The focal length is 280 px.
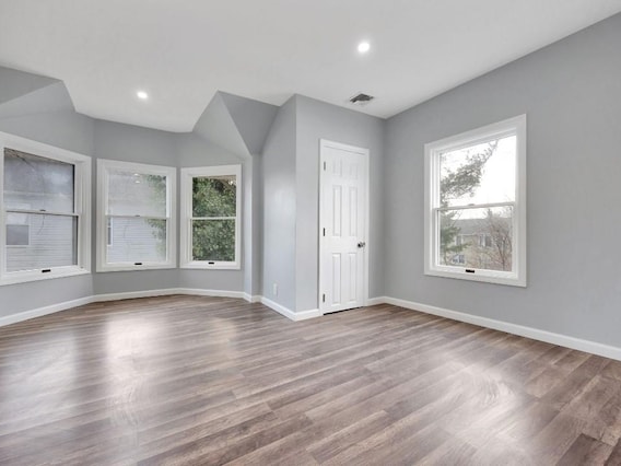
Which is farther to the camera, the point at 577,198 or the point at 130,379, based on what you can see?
the point at 577,198

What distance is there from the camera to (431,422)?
1.57m

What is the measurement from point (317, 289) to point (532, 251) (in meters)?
2.28

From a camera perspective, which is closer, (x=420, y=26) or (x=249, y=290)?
(x=420, y=26)

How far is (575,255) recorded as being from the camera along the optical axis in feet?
8.50

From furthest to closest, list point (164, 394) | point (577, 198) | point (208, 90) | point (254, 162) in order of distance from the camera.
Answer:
point (254, 162) > point (208, 90) > point (577, 198) > point (164, 394)

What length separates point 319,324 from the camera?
3.22 metres

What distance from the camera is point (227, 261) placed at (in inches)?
182

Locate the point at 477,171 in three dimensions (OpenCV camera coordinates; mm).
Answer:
(1951, -730, 3353)

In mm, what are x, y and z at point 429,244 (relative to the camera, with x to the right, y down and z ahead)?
(1544, 148, 3706)

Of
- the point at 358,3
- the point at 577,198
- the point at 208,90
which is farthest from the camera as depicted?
the point at 208,90

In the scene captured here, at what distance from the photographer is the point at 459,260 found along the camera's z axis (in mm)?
3484

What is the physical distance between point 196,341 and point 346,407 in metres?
1.64

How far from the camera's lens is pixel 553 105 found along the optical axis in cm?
271

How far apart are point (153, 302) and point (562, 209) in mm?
5061

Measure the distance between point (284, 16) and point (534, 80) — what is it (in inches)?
97.8

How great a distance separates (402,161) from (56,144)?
476 centimetres

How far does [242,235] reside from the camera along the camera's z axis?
180 inches

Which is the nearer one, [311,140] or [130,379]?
[130,379]

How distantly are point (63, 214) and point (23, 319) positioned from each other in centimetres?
141

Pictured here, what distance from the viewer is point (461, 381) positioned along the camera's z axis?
6.63 ft

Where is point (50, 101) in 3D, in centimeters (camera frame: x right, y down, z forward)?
(-319, -161, 322)

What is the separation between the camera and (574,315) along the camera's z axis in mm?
2590
